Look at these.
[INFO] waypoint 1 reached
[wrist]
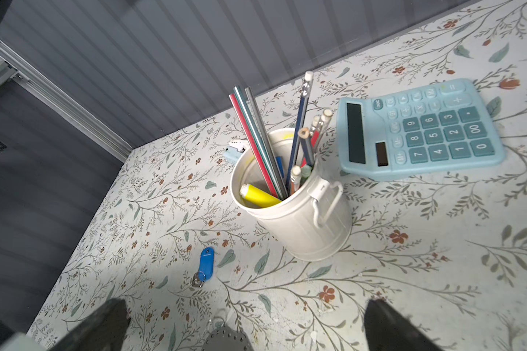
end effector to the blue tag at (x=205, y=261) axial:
21.3 cm
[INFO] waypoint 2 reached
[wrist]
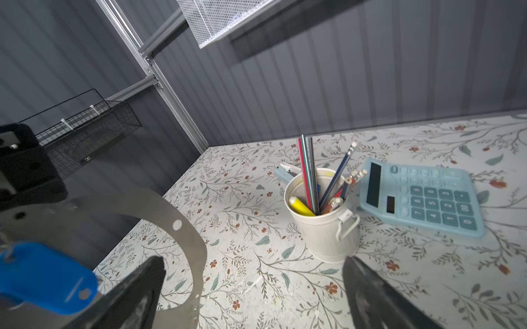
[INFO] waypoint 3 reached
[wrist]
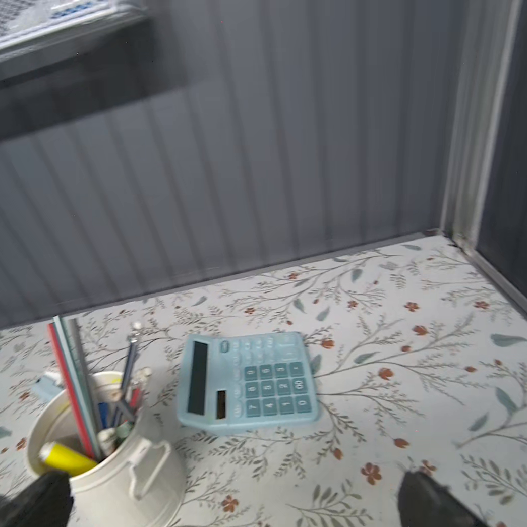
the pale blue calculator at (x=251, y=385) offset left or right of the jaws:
Right 2.0 cm
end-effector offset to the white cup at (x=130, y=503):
Left 8.1 cm; down 17.1 cm; forward 10.9 cm
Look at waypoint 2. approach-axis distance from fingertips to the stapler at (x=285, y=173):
35.1 cm
